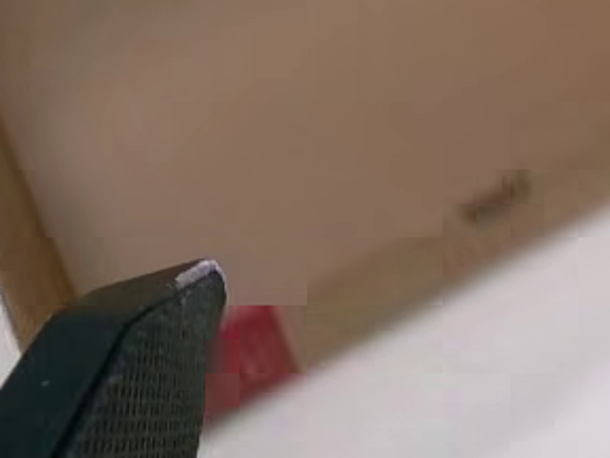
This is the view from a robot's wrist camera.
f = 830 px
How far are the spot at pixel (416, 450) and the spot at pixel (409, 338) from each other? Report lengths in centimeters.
Around 3.1 cm.

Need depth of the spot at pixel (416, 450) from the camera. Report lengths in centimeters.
Around 22.6 cm.

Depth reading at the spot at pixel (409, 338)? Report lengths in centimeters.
Around 23.7 cm.

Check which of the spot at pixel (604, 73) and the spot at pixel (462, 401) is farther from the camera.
The spot at pixel (604, 73).

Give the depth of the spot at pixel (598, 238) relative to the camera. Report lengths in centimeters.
Around 24.3 cm.

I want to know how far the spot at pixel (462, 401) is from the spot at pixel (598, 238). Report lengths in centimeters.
Around 6.5 cm.

